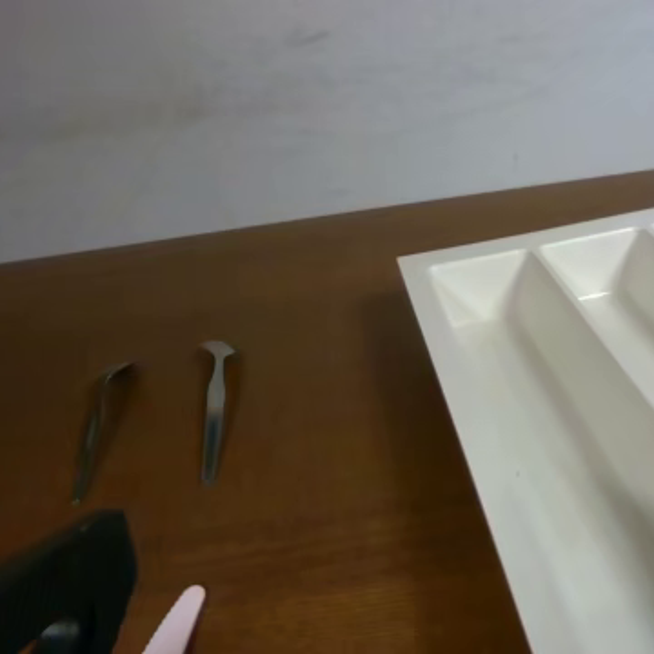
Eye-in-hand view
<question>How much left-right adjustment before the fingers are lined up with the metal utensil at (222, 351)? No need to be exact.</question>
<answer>0.14 m left</answer>
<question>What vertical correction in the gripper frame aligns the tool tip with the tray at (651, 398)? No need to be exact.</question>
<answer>0.08 m down</answer>
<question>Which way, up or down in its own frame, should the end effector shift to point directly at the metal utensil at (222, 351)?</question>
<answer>down</answer>
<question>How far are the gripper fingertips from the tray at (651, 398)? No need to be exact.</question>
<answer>0.21 m</answer>
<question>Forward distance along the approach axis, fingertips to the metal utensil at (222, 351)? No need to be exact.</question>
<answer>0.30 m</answer>
